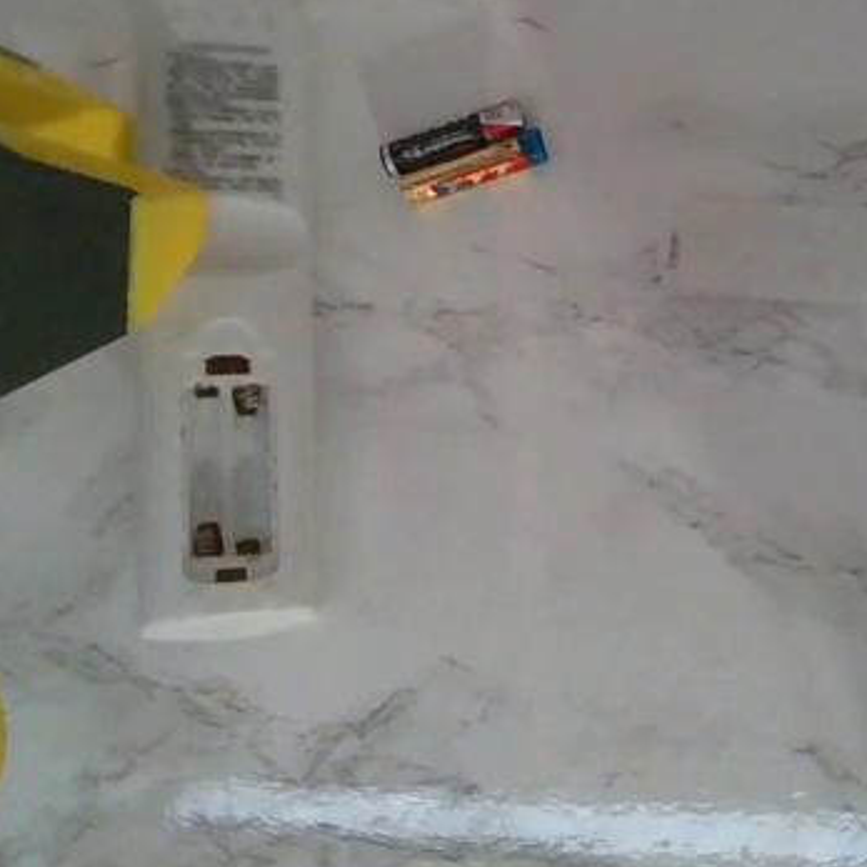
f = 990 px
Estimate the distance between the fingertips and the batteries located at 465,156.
200 mm.
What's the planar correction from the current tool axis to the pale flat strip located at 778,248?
Right: 78 mm / down: 20 mm.
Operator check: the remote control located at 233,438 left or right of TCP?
Left.
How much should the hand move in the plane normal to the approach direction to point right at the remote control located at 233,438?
Left: 70 mm / down: 72 mm.
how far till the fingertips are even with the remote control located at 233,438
165 mm.
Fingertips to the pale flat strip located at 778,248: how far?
195 mm.
